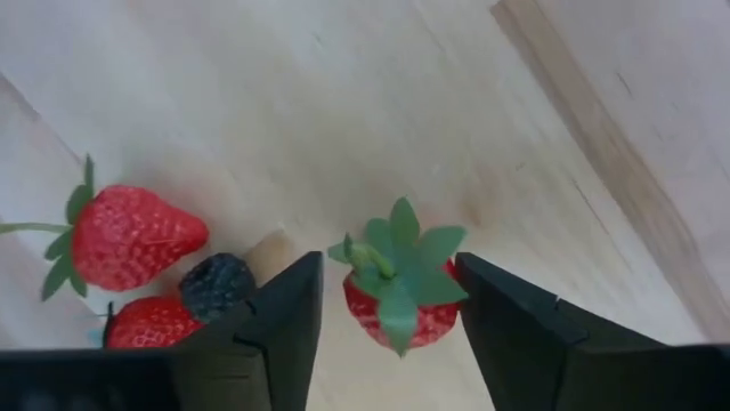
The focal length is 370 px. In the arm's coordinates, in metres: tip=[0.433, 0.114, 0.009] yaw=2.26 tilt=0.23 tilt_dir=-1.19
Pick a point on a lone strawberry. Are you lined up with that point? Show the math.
Lone strawberry: at (396, 298)
Going straight down, the gripper lands at: (399, 269)
Error right in the image: about 0.001 m
Error up in the image: about -0.001 m
Image right, in the arm's axes = (cos(yaw), sin(yaw)) = (cos(2.26), sin(2.26)) = (-0.636, 0.772)
Image up, in the arm's axes = (-sin(yaw), cos(yaw)) = (-0.772, -0.636)
Move = error right * image right + error up * image up = 0.001 * (-0.636, 0.772) + (-0.001) * (-0.772, -0.636) = (0.000, 0.001) m
Goal = tip + move = (0.433, 0.114) + (0.000, 0.001) = (0.433, 0.115) m
Length of the move = sqrt(0.000^2 + 0.001^2) = 0.001 m
Lined up (within 0.02 m)? 0.001 < 0.02, so yes
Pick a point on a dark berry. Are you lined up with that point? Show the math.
Dark berry: at (218, 285)
Going straight down, the gripper lands at: (399, 269)
Error right in the image: about -0.055 m
Error up in the image: about -0.007 m
Image right, in the arm's axes = (cos(yaw), sin(yaw)) = (cos(2.26), sin(2.26)) = (-0.636, 0.772)
Image up, in the arm's axes = (-sin(yaw), cos(yaw)) = (-0.772, -0.636)
Move = error right * image right + error up * image up = -0.055 * (-0.636, 0.772) + (-0.007) * (-0.772, -0.636) = (0.040, -0.038) m
Goal = tip + move = (0.433, 0.114) + (0.040, -0.038) = (0.473, 0.076) m
Length of the move = sqrt(0.040^2 + (-0.038)^2) = 0.055 m
Lined up (within 0.02 m)? 0.055 >= 0.02, so no
